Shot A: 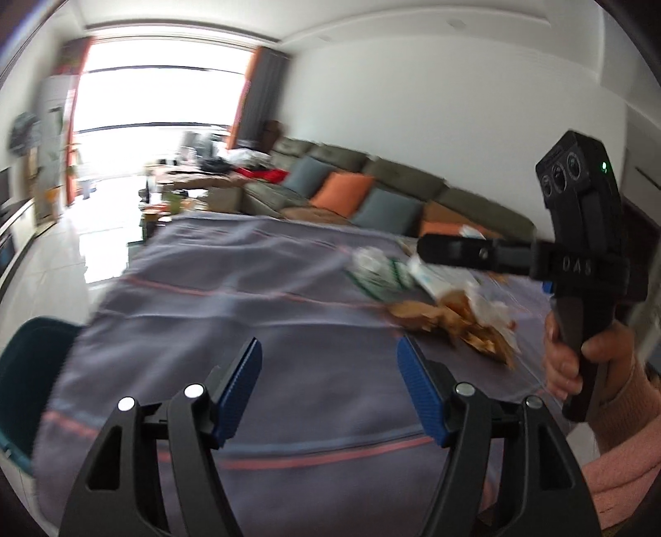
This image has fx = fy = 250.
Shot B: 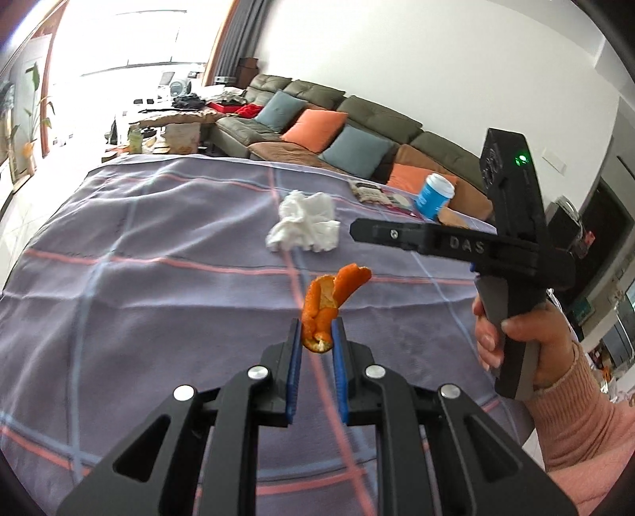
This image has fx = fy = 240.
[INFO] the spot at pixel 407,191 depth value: 126 centimeters
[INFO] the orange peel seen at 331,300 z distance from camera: 14 centimeters
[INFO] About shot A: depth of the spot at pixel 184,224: 33 centimeters
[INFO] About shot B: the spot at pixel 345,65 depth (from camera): 170 centimeters
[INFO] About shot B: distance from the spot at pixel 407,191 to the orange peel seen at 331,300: 129 centimeters
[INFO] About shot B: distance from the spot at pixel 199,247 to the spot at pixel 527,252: 24 centimeters
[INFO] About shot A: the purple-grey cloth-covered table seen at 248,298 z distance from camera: 22 centimeters
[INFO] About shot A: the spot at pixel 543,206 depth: 123 centimeters
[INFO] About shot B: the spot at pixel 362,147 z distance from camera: 142 centimeters
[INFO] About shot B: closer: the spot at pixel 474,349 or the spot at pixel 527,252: the spot at pixel 527,252
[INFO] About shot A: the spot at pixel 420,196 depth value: 168 centimeters
